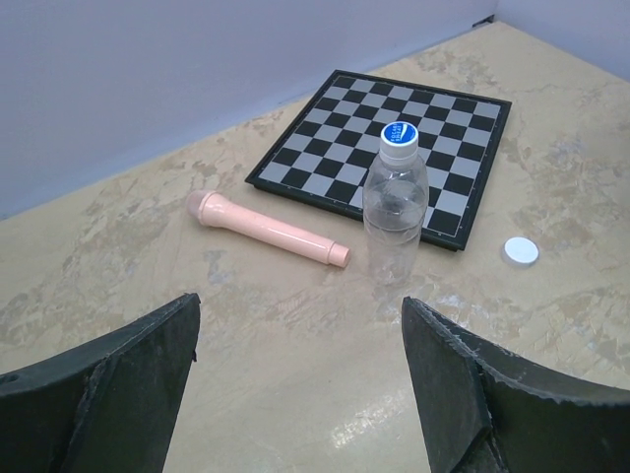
(1) If the bottle near column 397, row 182 slid straight toward the gripper, which way would it move across this image, left or right?
Solution: Left
(2) Would you agree or disagree that, from the camera's view, the white cap near column 399, row 135 is not on the gripper's left?
Solution: Agree
